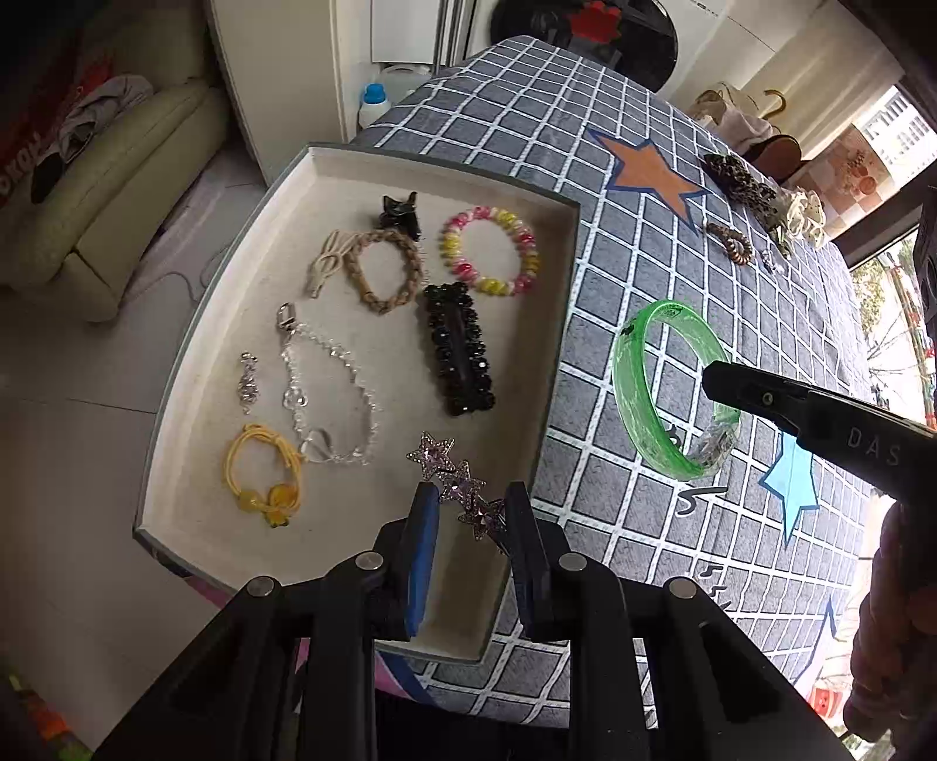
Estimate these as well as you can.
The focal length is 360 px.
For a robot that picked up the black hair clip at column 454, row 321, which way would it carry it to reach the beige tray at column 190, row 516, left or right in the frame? Left
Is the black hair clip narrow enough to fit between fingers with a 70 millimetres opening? Yes
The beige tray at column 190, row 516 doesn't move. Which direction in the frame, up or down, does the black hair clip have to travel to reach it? Down
